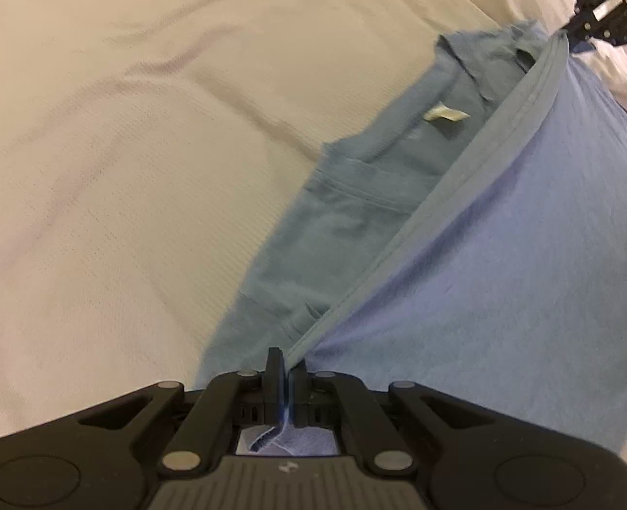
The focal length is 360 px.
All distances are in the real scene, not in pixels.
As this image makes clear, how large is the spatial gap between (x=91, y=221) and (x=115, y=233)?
0.086ft

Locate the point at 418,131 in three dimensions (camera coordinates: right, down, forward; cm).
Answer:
(8.1, -9.5, 25.9)

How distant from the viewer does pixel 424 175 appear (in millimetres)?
249

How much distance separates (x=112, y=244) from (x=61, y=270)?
4.8 centimetres

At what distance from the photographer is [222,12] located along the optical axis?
30.9 centimetres

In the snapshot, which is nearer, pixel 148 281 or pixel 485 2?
pixel 148 281

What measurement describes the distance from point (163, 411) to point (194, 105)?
26.3 cm

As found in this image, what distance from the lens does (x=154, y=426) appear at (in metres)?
0.070

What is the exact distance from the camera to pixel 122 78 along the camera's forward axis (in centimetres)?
28.3

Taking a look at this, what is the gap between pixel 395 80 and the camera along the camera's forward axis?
0.281 meters

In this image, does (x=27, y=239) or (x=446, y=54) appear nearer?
(x=27, y=239)

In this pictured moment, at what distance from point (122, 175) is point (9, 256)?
0.124m

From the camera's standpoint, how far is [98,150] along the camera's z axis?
10.11 inches

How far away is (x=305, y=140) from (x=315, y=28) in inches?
5.71

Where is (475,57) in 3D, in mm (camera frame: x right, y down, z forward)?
(151, -182, 275)

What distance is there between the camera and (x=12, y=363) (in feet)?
0.646

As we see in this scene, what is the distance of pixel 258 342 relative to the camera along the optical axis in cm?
20.0

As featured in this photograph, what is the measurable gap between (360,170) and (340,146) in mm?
25

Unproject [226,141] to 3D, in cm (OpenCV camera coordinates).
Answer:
(-6.5, -8.8, 26.2)

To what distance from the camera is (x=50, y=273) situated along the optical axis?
8.75 inches
